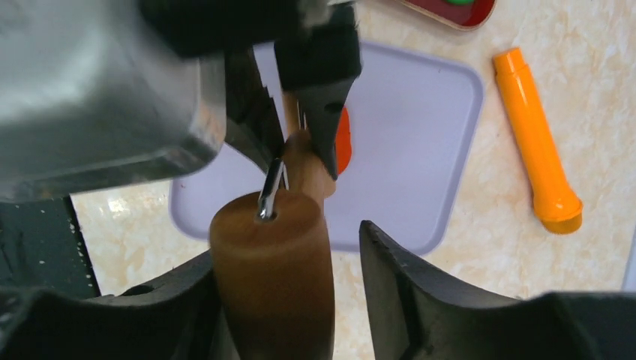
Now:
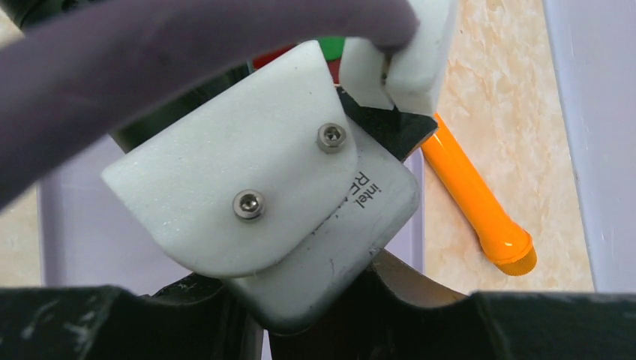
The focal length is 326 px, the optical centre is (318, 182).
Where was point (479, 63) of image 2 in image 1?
[598, 34]
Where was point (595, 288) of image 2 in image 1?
[626, 274]
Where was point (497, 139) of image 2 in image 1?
[585, 113]
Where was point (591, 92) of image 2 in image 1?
out of view
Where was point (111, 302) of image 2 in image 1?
on the gripper
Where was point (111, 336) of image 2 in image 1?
on the gripper
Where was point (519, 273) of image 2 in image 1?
[558, 232]
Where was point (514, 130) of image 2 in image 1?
[606, 109]
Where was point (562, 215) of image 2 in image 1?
[622, 201]
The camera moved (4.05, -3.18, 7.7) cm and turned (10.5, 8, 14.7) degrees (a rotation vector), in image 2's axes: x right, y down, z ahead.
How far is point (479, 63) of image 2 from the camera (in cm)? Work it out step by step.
In image 1: (598, 34)
Lens distortion: small
With the camera's turn undone = (598, 34) rotated by (-10.5, -8, -14.7) degrees = (480, 61)
Shift in y = 61 - 63 = -2 px, too small to triangulate
Depth: about 36.1 cm
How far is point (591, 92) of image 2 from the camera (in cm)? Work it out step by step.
In image 1: out of view, so can't triangulate
Depth: about 40.4 cm
